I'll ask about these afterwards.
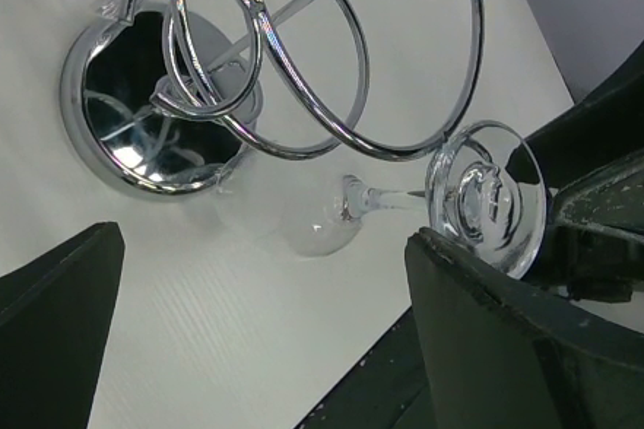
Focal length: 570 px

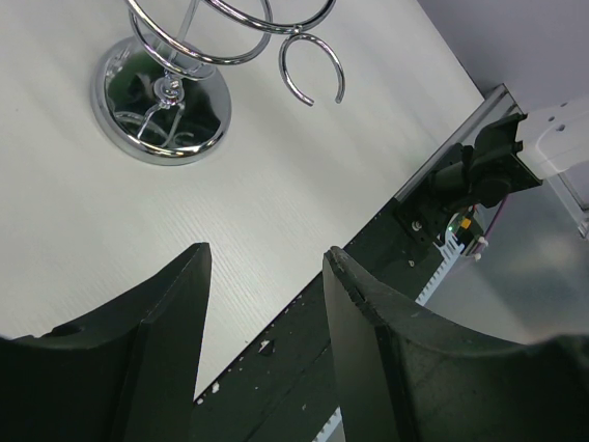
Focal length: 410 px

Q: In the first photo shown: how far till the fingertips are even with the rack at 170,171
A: ~0.180m.
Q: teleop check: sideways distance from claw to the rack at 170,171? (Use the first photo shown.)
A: 0.065m left.
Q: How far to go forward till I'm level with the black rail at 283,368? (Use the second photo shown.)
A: ~0.057m.
